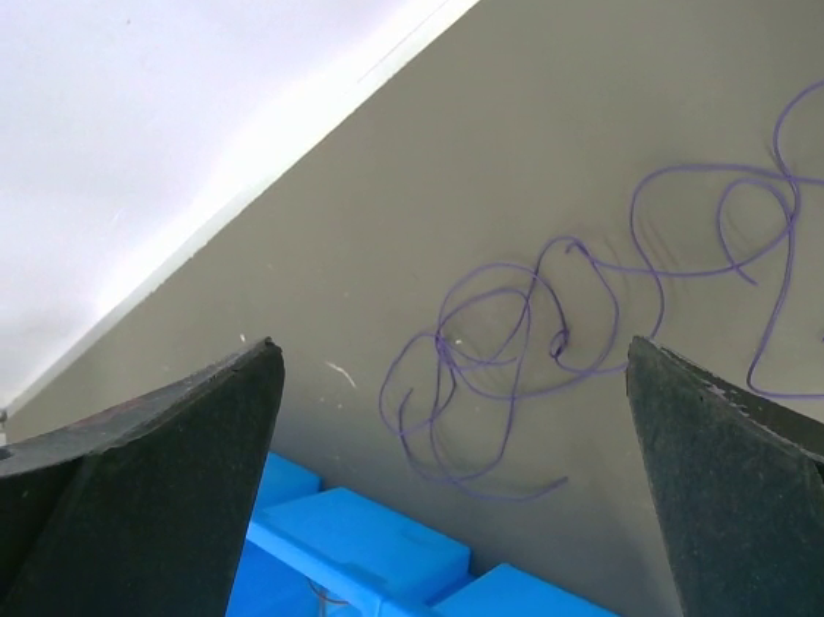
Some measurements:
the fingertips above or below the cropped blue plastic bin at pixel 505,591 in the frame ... above
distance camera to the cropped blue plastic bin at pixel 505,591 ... 13 in
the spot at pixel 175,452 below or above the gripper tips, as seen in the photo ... below
